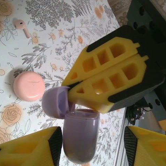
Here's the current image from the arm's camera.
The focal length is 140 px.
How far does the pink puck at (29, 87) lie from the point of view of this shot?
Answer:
The camera is 207 mm from the pink puck at (29, 87).
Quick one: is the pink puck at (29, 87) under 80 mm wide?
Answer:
yep
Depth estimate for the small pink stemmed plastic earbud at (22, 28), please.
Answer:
I'd say 230 mm.
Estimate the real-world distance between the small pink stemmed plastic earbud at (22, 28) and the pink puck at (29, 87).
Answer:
~106 mm
